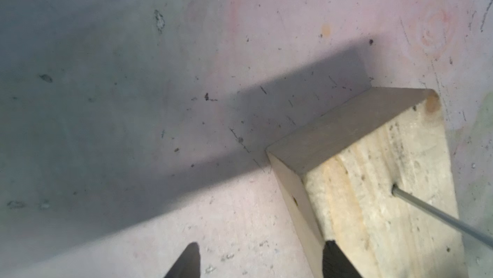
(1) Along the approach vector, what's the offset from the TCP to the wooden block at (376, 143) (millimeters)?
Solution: Around 21 mm.
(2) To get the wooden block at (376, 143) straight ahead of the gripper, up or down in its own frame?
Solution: Up.
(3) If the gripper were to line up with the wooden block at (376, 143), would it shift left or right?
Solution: Right.
